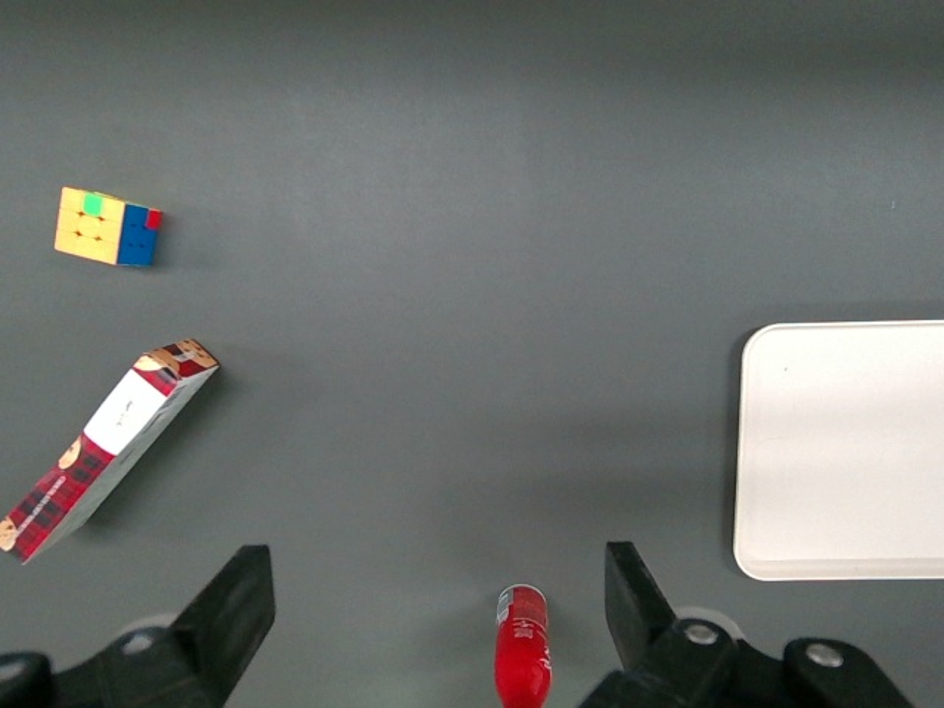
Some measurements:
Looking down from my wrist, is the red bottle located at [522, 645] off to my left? no
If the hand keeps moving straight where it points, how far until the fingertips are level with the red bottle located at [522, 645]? 0.311 meters forward.
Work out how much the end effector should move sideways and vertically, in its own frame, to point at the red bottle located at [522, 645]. 0.056 meters right and 0.258 meters down.
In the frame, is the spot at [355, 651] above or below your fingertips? Below.
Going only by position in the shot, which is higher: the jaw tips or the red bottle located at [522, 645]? The jaw tips.
